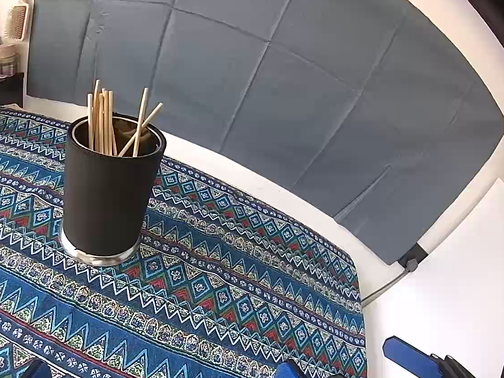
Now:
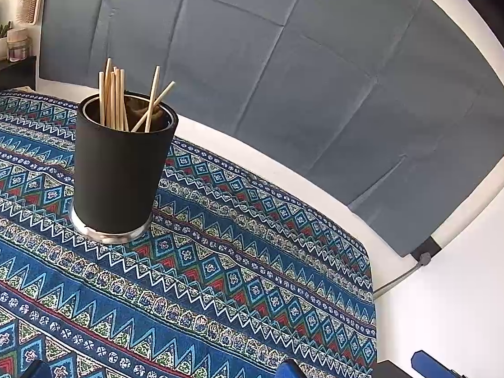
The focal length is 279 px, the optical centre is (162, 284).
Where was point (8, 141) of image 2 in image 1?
out of view
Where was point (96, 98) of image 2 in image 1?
[85, 120]
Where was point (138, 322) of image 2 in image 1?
[131, 343]
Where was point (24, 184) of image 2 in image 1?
[13, 206]
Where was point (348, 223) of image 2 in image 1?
[334, 235]
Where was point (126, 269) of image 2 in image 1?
[116, 291]
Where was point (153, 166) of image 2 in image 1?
[142, 190]
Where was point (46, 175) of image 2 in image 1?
[35, 197]
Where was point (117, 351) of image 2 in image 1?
[111, 373]
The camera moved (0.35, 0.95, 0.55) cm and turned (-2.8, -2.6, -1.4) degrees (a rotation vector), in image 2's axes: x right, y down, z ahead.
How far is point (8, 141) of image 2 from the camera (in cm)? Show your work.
In image 1: out of view, so can't triangulate
Depth ≈ 41.9 cm
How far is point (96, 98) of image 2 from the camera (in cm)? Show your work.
In image 1: (85, 120)
Lens distortion: too large to triangulate
Depth ≈ 25.8 cm
